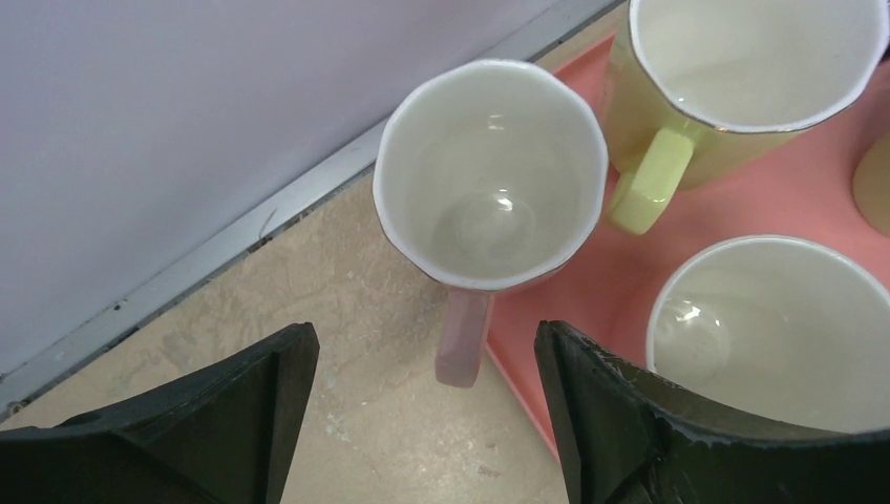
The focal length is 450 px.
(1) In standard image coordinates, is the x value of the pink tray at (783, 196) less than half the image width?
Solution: No
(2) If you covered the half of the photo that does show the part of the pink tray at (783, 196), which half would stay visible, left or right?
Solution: Left
